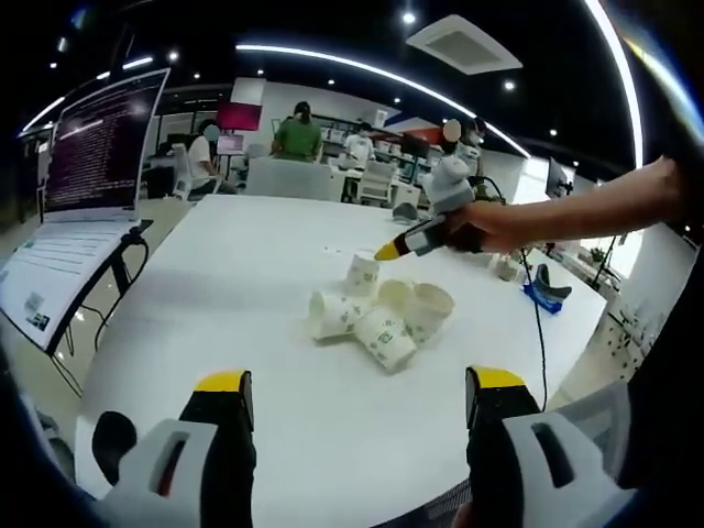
Would you mind estimating how wide the cup near [380, 330] is, in millimeters? Number only. 67
